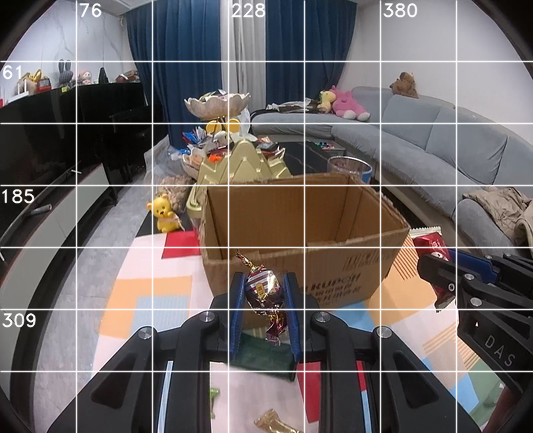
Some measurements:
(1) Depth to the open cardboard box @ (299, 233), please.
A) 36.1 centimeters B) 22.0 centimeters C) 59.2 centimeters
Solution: A) 36.1 centimeters
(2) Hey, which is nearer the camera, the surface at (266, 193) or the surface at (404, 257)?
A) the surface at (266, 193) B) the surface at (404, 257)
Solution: A) the surface at (266, 193)
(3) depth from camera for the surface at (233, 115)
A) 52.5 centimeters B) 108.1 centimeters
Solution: A) 52.5 centimeters
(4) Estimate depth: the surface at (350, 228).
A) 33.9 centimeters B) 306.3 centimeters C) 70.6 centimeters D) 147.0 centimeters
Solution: A) 33.9 centimeters
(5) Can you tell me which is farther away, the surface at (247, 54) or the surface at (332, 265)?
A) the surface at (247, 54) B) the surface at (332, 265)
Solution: A) the surface at (247, 54)
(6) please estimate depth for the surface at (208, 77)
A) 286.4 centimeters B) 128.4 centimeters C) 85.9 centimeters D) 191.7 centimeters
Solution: D) 191.7 centimeters
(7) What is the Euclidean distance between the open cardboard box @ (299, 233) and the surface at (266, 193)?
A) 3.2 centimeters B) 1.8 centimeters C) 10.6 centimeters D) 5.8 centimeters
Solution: C) 10.6 centimeters
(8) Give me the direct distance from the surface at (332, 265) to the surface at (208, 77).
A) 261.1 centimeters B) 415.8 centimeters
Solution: A) 261.1 centimeters
